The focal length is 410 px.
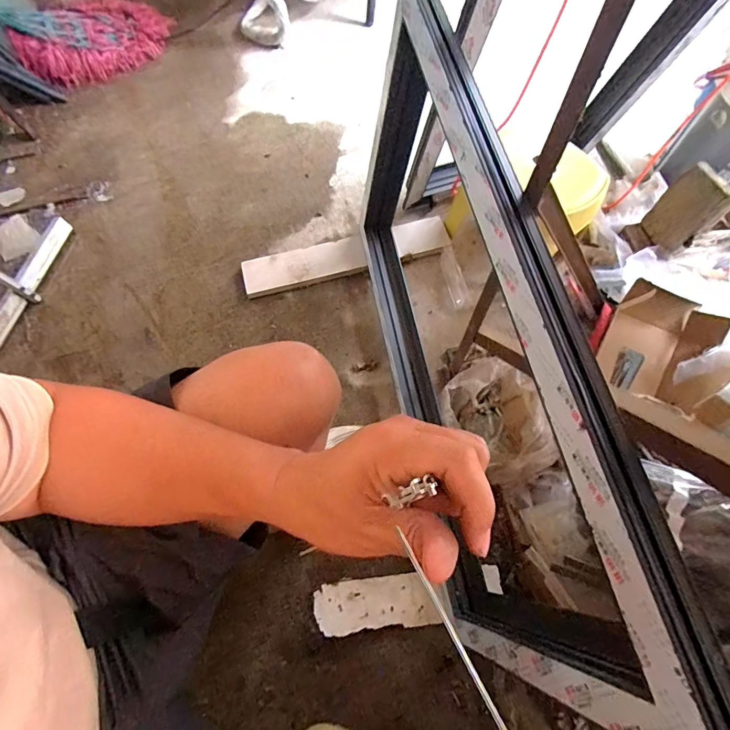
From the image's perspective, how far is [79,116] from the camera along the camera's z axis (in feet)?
4.17

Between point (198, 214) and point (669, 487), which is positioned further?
point (198, 214)

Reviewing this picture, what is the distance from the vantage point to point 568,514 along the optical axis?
0.61m

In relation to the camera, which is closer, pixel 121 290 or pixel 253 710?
pixel 253 710

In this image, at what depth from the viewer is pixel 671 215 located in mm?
955

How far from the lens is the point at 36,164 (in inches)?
48.45

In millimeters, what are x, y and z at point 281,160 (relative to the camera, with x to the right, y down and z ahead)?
(-247, -602, 1222)

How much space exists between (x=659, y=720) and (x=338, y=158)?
1289 mm

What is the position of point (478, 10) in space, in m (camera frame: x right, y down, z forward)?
(0.168, -0.527, 0.616)

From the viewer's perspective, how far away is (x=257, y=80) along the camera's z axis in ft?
4.36

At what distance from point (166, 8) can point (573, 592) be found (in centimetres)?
235.8

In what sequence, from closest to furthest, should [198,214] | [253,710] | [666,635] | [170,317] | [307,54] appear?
[666,635]
[253,710]
[170,317]
[198,214]
[307,54]

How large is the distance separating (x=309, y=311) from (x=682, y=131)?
1.05m

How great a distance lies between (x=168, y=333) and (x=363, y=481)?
91.7cm

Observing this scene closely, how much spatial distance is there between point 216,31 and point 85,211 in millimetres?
790

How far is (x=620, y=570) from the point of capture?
1.062 ft

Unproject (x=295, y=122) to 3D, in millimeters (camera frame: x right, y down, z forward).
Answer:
(-214, -747, 1279)

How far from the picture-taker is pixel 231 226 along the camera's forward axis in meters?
1.13

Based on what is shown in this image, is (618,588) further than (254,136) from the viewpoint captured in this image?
No

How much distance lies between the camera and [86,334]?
1.02m

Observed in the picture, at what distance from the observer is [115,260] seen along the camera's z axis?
1.10 m

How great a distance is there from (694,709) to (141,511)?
1.367 ft

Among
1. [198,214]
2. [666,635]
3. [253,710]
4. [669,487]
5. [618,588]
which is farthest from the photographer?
[198,214]
